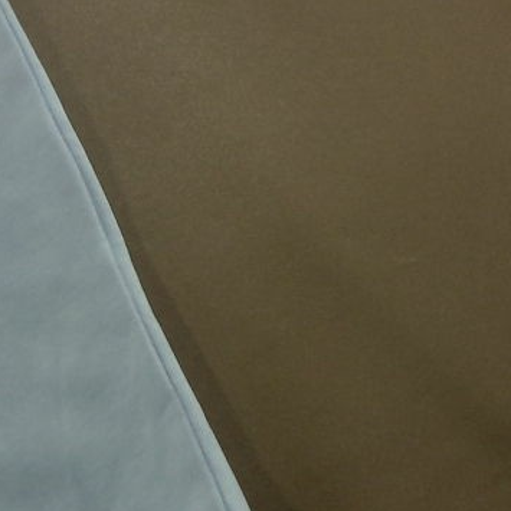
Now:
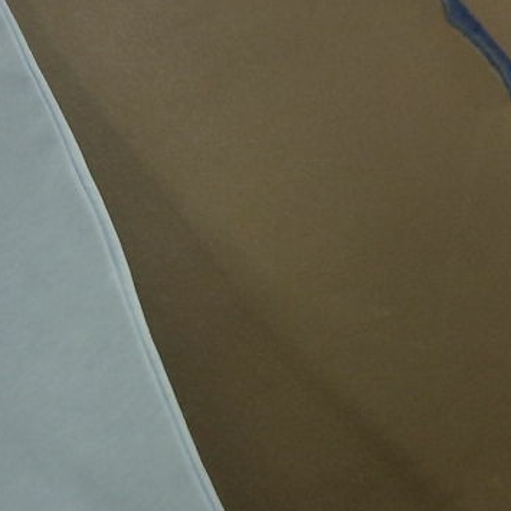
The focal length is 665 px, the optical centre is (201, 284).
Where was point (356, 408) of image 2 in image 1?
[377, 372]
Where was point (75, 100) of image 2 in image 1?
[45, 23]
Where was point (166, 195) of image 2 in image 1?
[149, 128]
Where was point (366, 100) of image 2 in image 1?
[384, 14]
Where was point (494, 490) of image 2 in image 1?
out of view
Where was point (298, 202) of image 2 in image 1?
[305, 132]
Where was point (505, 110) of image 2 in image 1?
out of view
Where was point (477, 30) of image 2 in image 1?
out of view
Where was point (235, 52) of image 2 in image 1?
out of view
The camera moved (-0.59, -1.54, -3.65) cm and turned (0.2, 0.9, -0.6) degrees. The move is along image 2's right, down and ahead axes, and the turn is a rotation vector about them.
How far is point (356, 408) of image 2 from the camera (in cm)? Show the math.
Same point in image 1: (377, 372)
Lens distortion: small
With the camera's turn undone = (377, 372) rotated by (-0.2, -0.9, 0.6) degrees = (365, 376)
Parallax in y = 376 - 408 = -32 px
Pixels from centre = 376 - 284 = 92 px
Depth = (focal length * move down - pixels from centre * move ahead) / parallax = (665 * (-1.54) - 92 * (-3.65)) / (-32) = (-1024.1 - (-335.8)) / (-32) = -688.3 / (-32) = 21.5 cm
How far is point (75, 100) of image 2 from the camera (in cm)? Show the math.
Same point in image 1: (45, 23)
Lens distortion: small
With the camera's turn undone = (45, 23) rotated by (-0.2, -0.9, 0.6) degrees = (37, 23)
Parallax in y = 23 - 100 = -77 px
Pixels from centre = 23 - 284 = -261 px
Depth = (focal length * move down - pixels from centre * move ahead) / parallax = (665 * (-1.54) - (-261) * (-3.65)) / (-77) = (-1024.1 - 952.65) / (-77) = -1976.75 / (-77) = 25.7 cm
